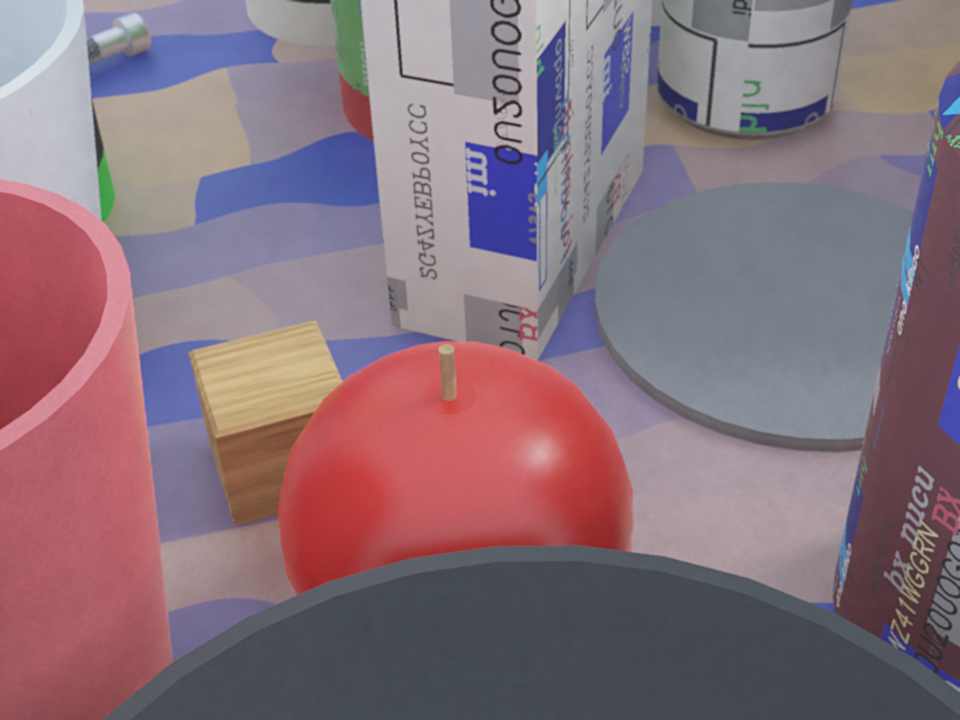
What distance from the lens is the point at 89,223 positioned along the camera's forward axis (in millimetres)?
196

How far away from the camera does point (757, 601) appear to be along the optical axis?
19.4 centimetres

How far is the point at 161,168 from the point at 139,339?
7.7 centimetres

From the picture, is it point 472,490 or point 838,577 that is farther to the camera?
point 838,577

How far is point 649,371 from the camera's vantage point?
31.0cm

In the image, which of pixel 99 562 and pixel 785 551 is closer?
pixel 99 562

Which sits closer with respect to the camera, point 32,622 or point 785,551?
point 32,622

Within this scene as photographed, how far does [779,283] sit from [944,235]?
146mm

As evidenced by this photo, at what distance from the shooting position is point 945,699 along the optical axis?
180 mm

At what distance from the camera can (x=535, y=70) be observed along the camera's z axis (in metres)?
0.27

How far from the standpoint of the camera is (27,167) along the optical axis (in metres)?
0.25

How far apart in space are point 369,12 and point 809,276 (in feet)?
0.43

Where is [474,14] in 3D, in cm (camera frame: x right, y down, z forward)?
(-0.1, -6.8, 26.6)

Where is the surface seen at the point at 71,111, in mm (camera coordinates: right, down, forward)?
(-78, -47, 258)

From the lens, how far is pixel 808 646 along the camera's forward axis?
0.633 feet

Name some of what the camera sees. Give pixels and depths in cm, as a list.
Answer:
- bolt (120, 38): 43.1 cm
- block (260, 409): 26.9 cm

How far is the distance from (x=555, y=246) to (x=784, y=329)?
0.06 metres

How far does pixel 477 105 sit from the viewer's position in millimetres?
279
